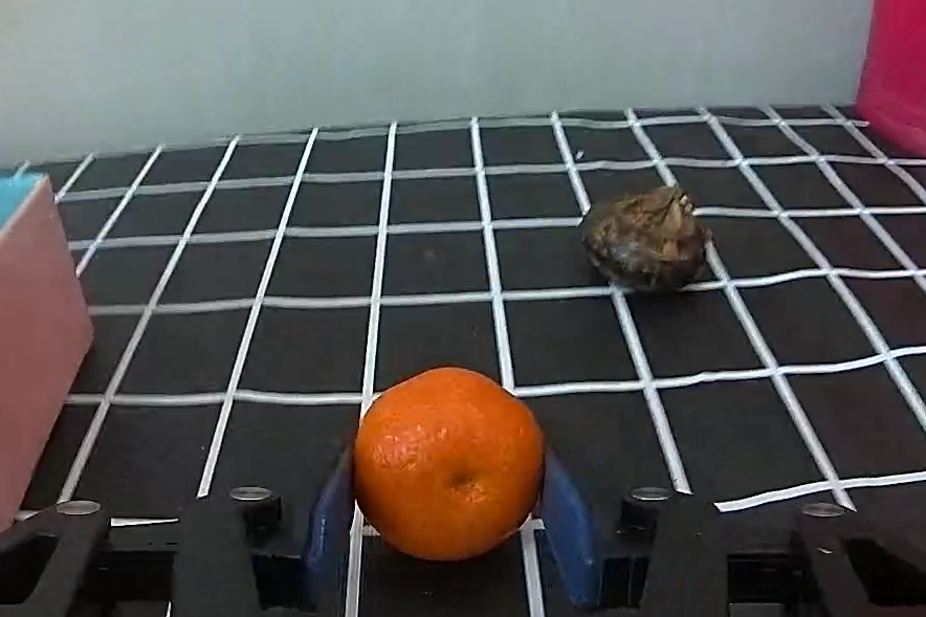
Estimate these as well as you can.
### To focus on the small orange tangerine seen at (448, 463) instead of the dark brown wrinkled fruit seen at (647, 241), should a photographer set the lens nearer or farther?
nearer

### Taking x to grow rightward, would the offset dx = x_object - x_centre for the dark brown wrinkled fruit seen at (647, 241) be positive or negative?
positive

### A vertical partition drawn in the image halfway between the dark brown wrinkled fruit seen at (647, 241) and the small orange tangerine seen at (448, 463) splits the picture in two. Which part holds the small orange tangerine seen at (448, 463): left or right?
left

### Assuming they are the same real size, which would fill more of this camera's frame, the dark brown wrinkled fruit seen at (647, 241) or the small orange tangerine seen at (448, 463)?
the small orange tangerine

